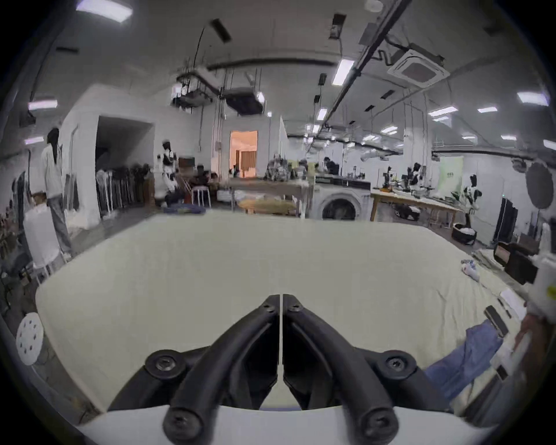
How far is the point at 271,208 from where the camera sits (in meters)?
1.820

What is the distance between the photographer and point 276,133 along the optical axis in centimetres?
575.4

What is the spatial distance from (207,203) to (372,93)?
8.415 m

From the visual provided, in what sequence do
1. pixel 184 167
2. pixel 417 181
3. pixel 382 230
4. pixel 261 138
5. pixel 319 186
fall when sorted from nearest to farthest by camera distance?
pixel 382 230 → pixel 319 186 → pixel 417 181 → pixel 184 167 → pixel 261 138

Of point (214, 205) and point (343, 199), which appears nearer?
point (343, 199)

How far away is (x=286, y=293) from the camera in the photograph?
402 millimetres

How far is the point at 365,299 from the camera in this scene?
37.8 centimetres

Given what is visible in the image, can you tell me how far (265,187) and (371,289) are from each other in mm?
1383

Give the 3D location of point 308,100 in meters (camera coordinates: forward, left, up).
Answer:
(7.021, -1.566, 6.462)

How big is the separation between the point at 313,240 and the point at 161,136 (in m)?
5.353

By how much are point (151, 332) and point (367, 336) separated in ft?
1.484

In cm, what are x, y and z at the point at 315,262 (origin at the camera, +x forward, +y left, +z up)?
(55.7, -12.9, -13.7)

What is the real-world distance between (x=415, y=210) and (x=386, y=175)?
9.131ft

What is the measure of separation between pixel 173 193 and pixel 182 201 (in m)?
0.305

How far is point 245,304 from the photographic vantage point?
1.145ft

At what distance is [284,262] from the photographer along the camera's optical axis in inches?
21.49

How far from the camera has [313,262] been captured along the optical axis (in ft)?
1.824

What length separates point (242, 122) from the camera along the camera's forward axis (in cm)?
564.5

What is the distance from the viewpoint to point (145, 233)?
61.1cm

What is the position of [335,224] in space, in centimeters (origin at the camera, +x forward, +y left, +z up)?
(97.4, -35.2, -1.2)

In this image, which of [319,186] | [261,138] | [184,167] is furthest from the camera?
[261,138]

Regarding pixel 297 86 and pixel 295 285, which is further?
pixel 297 86

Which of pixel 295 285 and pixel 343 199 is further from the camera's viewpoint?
pixel 343 199
